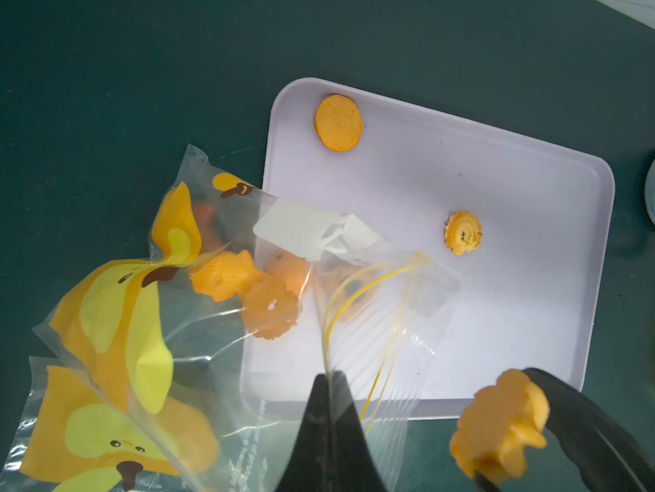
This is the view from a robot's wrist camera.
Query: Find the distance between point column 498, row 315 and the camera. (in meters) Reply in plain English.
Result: Point column 498, row 315 sits 0.291m from the camera.
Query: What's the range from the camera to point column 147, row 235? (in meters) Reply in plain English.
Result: In this image, the depth of point column 147, row 235 is roughly 0.208m.
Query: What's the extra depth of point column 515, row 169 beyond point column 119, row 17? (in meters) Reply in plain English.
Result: The extra depth of point column 515, row 169 over point column 119, row 17 is 0.089m.
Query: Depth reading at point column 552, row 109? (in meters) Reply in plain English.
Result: The range from the camera to point column 552, row 109 is 0.287m.
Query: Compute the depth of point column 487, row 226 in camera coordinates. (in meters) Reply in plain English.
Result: Point column 487, row 226 is at a depth of 0.278m.
